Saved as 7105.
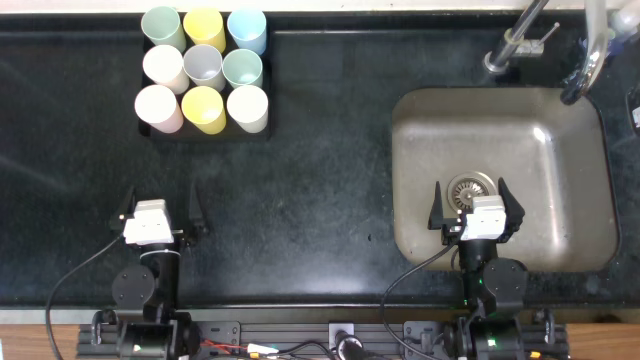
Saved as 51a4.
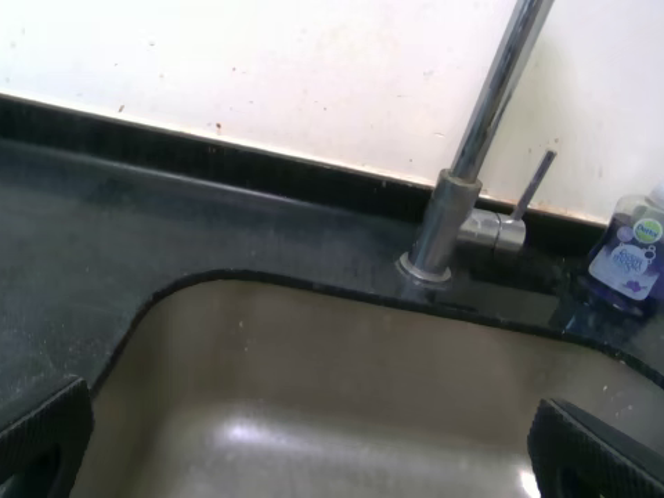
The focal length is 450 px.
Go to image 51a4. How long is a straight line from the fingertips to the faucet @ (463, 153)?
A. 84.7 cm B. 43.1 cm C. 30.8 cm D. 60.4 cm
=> C
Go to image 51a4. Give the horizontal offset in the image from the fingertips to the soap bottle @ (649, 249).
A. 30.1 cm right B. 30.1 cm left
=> A
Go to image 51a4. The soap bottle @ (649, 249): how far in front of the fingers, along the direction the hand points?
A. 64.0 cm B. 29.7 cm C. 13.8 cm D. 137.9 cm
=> B
